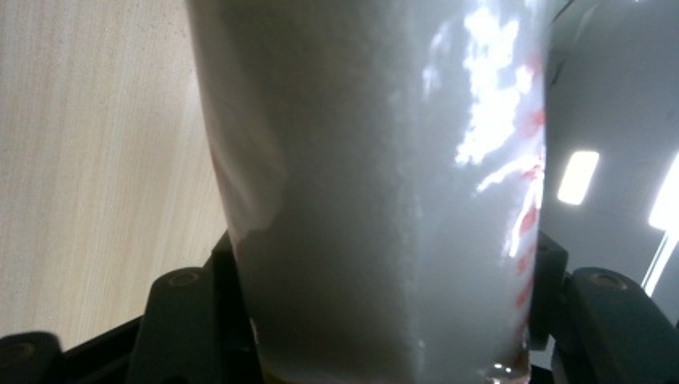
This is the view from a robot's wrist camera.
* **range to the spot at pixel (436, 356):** 6.5 centimetres
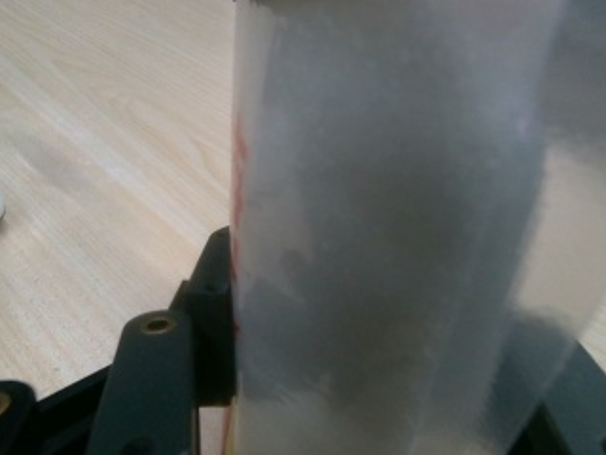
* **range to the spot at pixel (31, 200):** 20.4 centimetres
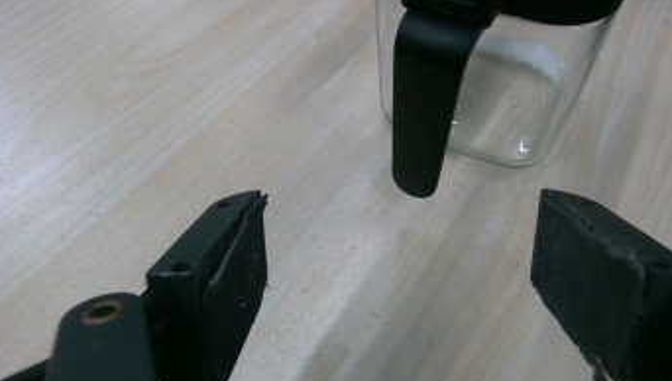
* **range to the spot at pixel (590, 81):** 18.7 centimetres
